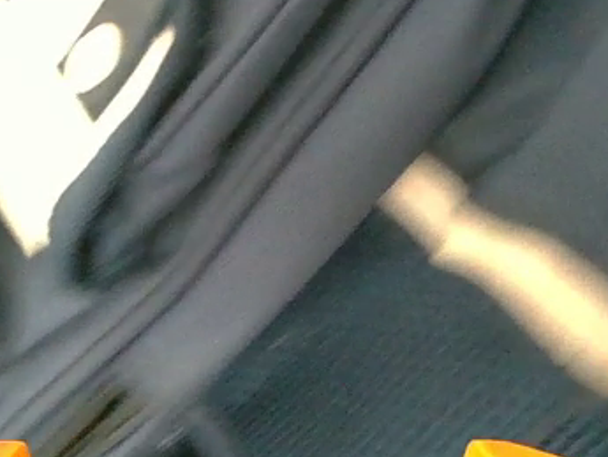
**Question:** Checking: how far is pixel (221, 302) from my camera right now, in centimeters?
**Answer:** 16.0 centimeters, roughly.

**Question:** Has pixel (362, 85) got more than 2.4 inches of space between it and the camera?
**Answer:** yes

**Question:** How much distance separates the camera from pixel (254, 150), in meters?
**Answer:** Pixel (254, 150) sits about 0.154 meters away.

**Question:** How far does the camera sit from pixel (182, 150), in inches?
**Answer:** Close to 6.2 inches.

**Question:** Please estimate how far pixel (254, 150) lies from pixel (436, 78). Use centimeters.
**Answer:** Close to 4.2 centimeters.

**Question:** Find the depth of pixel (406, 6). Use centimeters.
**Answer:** Around 14.2 centimeters.

